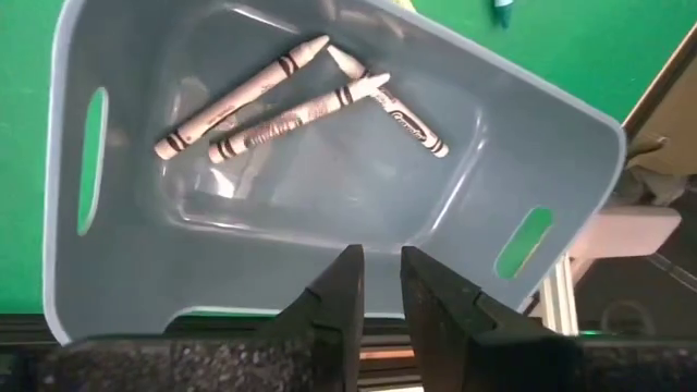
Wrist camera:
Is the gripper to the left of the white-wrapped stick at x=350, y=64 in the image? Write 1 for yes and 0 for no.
0
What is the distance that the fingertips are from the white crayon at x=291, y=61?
9.8 centimetres
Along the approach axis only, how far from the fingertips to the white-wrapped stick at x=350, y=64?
7.9 centimetres
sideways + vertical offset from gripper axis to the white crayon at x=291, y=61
Left: 3.7 centimetres, up: 5.9 centimetres
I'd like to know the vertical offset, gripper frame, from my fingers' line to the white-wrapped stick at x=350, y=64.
Up: 5.8 centimetres
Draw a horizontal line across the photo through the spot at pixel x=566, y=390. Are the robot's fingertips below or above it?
Above
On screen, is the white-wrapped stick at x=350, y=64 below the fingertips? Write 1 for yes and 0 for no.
0
